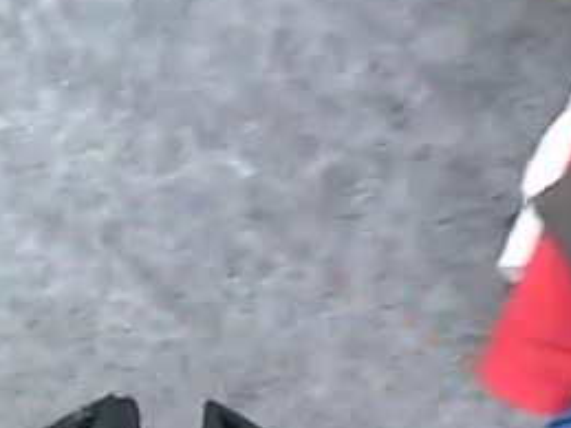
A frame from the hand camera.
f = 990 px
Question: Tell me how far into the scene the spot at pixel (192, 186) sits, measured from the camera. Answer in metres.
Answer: 0.222

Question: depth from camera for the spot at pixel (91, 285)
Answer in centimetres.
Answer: 22.7

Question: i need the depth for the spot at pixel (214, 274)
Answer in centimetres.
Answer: 23.0

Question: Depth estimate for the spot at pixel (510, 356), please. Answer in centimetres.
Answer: 21.2

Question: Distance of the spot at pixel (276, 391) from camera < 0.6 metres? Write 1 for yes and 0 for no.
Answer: 1

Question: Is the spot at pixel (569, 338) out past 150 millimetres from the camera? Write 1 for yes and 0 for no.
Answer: 1

